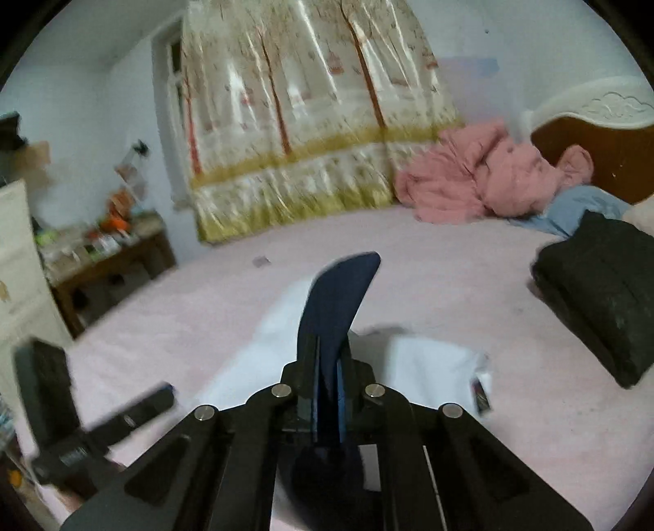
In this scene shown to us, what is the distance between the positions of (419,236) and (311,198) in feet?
2.30

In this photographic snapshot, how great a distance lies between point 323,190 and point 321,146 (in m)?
0.23

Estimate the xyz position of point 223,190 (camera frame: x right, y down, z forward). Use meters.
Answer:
(-0.546, -0.456, 1.205)

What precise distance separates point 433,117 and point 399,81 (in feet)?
0.81

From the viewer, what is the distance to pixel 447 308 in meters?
0.36

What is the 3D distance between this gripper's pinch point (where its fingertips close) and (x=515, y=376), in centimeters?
23.1

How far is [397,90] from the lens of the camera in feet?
3.07

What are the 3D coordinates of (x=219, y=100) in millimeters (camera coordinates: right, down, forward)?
(-570, -938, 1011)

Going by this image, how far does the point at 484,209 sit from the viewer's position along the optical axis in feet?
2.35

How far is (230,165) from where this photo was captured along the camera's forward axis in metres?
1.16

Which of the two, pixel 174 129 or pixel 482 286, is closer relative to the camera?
pixel 482 286

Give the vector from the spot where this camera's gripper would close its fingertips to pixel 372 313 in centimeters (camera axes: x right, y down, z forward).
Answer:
(7.4, 2.5, 27.3)

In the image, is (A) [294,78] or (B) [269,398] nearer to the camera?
(B) [269,398]

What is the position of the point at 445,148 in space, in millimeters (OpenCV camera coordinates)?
(481, -517, 840)

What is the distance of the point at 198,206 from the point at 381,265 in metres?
1.12

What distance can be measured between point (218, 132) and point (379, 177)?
0.87 meters

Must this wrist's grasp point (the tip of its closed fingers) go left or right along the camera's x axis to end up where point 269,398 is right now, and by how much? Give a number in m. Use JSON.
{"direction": "left", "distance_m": 0.019}

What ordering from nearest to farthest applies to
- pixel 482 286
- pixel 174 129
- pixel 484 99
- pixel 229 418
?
pixel 229 418, pixel 482 286, pixel 484 99, pixel 174 129

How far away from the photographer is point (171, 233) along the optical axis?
1.49 meters

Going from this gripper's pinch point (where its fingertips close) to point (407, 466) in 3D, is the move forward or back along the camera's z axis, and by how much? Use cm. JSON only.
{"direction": "back", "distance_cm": 8.6}

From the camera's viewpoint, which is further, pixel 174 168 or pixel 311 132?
pixel 174 168

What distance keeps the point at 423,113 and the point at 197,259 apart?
4.364 feet

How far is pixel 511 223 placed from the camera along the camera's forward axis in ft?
2.04

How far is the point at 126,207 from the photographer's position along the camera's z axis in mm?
1319

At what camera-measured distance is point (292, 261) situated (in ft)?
2.46

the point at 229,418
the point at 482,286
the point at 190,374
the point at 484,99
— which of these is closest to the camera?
the point at 229,418

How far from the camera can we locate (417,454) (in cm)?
4.6
